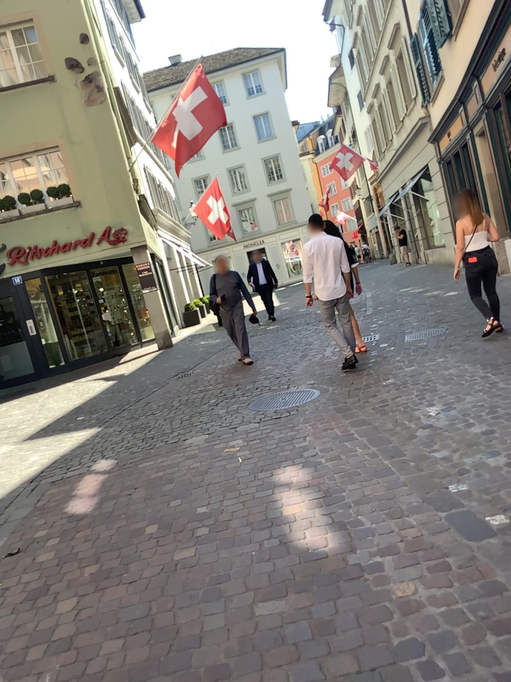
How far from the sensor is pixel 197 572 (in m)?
2.64

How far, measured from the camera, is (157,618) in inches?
92.4

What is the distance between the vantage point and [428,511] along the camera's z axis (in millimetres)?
2742

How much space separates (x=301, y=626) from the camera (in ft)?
6.86

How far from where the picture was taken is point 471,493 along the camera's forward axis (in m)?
2.83

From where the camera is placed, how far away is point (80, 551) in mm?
3201

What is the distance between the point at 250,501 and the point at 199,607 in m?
1.02

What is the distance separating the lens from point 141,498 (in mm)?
3812

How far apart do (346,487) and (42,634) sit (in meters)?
1.69

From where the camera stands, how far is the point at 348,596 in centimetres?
220

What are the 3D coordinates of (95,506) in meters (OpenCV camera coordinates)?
(-1.10, 1.15, 3.88)

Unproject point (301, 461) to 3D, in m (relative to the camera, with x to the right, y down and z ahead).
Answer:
(0.30, 0.82, 3.82)

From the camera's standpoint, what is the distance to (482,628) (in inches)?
74.6

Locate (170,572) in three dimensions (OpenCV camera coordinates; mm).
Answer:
(-411, 1115, 2701)

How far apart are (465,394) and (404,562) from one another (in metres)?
2.33
